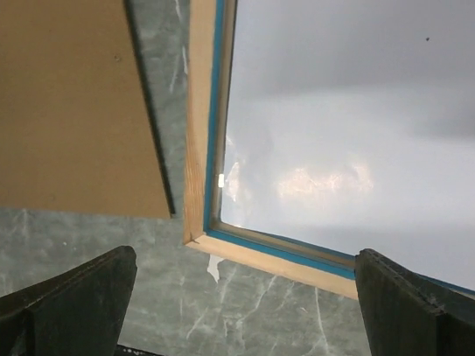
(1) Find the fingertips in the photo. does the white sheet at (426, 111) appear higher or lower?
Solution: In the photo, the white sheet at (426, 111) appears higher than the fingertips.
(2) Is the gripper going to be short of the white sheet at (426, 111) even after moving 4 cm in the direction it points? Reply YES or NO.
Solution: YES
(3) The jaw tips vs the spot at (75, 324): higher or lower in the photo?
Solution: In the photo, the jaw tips appear higher than the spot at (75, 324).
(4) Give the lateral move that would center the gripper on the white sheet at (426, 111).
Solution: Around 93 mm right.
